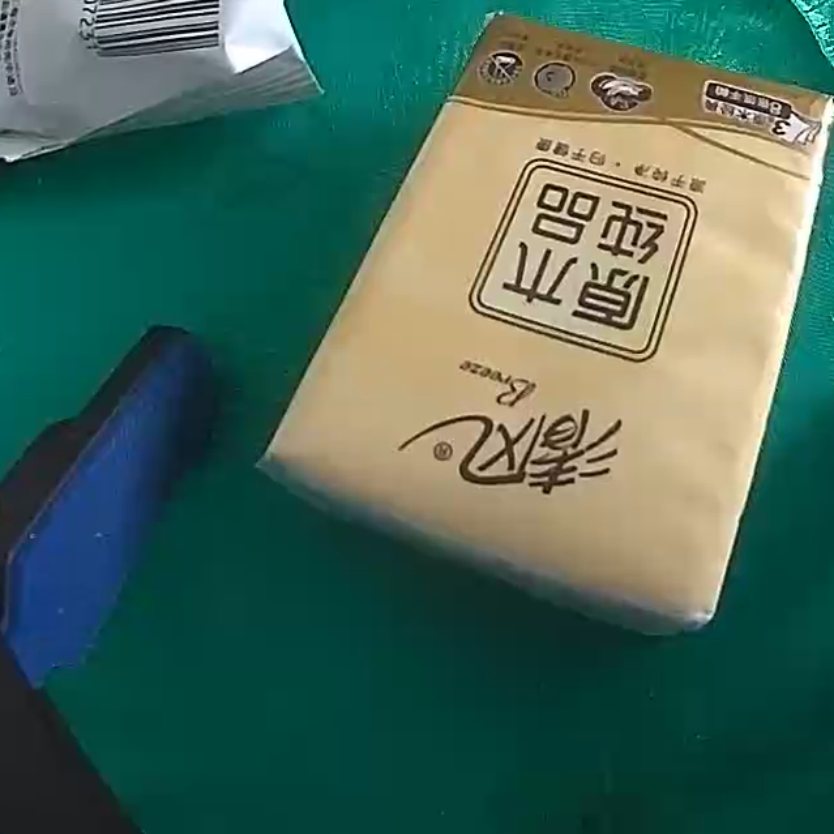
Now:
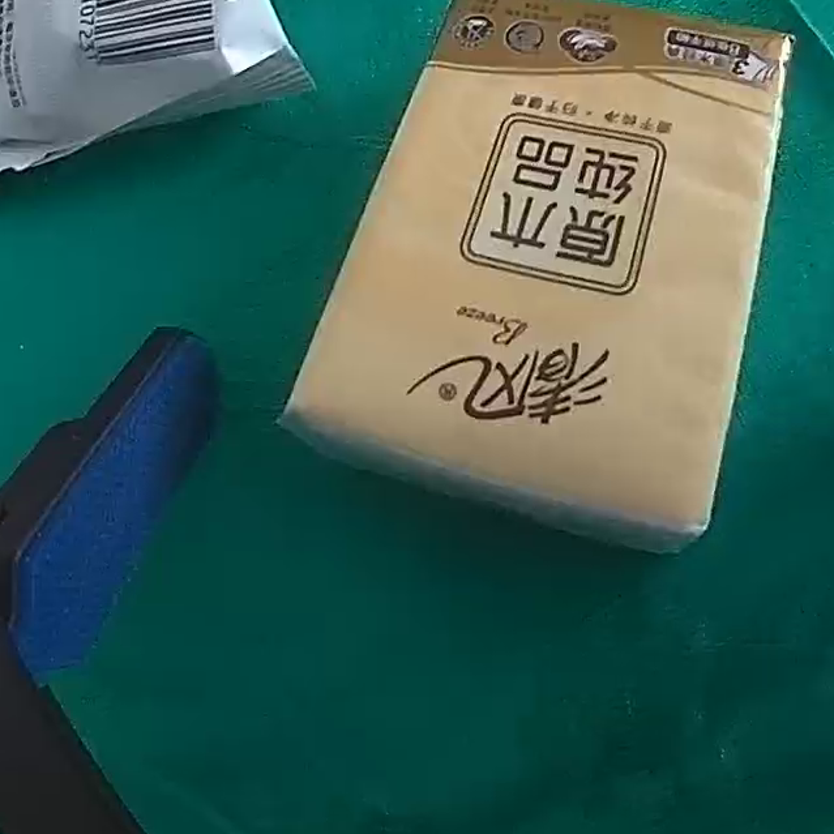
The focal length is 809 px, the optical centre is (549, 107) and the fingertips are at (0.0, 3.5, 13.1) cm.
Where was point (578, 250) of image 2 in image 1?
[597, 310]
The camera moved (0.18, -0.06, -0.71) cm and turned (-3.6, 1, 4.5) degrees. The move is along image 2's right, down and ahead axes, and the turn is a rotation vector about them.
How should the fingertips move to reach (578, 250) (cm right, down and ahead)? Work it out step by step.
In image 1: (597, 310)
Lens distortion: small
With the camera's turn undone = (597, 310) rotated by (3.6, -1, -4.5) degrees = (596, 253)
Parallax in x = 596 - 578 = 18 px
Pixels from centre = 596 - 549 = 47 px
Depth = (focal length * move right - pixels from centre * move ahead) / parallax = (809 * 0.18 - 47 * (-0.71)) / 18 = (145.62 - (-33.37)) / 18 = 178.99 / 18 = 9.9 cm
Right of the camera = (x - centre x) * depth / focal length = (578 - 549) * 9.9 / 809 = 0.4 cm
Down from the camera = (y - centre y) * depth / focal length = (250 - 107) * 9.9 / 809 = 1.7 cm
From the fingertips = (right, down, depth) - fingertips = (0.4, 1.7, 9.9) - (0.0, 3.5, 13.1) = (0.4, -1.8, -3.2) cm
If I closed now, would that point be between the fingertips? no
